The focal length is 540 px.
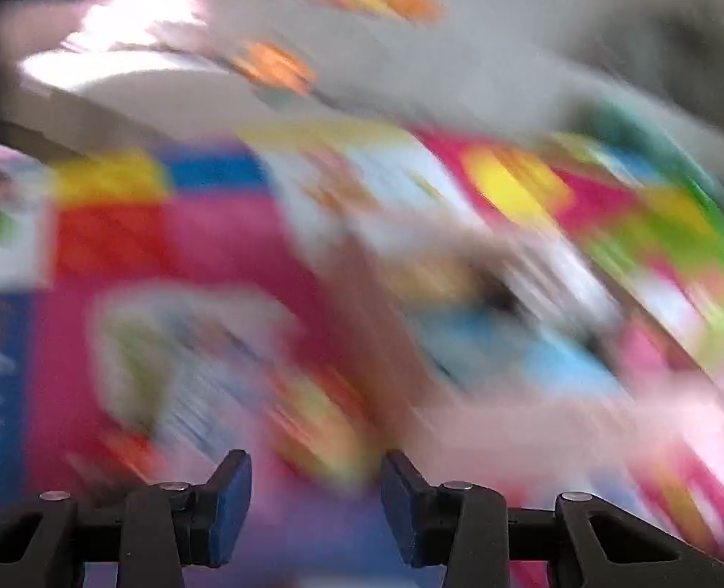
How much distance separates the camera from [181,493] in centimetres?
9.2

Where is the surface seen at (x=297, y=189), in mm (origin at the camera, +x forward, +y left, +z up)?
(485, 57, 95)

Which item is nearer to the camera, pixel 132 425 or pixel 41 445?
pixel 41 445

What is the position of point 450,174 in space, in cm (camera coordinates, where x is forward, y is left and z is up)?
(57.9, -9.7, 13.1)

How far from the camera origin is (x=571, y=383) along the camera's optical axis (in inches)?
9.25

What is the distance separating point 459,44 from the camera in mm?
1216

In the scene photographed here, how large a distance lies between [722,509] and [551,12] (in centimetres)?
133.2

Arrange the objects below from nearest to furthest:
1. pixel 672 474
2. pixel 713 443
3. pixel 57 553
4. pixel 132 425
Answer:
pixel 57 553
pixel 132 425
pixel 672 474
pixel 713 443

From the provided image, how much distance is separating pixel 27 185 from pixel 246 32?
4.802ft

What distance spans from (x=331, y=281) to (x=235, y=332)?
78mm

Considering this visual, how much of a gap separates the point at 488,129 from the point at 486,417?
1.11 meters

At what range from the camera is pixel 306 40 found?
149.5cm

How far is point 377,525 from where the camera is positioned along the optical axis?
228mm

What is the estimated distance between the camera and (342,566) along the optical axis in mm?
205

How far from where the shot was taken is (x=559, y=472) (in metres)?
0.26

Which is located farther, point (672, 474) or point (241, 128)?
point (241, 128)

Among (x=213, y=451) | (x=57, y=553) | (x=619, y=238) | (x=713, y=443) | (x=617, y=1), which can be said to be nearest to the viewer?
(x=57, y=553)

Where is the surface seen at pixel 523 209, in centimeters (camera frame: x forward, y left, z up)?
(56.7, -17.5, 9.2)

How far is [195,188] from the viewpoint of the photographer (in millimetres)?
445

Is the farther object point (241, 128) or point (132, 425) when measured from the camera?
point (241, 128)

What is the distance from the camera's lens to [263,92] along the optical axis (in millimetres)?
1401

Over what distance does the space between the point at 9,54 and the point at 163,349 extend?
193.5cm

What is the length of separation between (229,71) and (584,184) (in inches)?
50.14
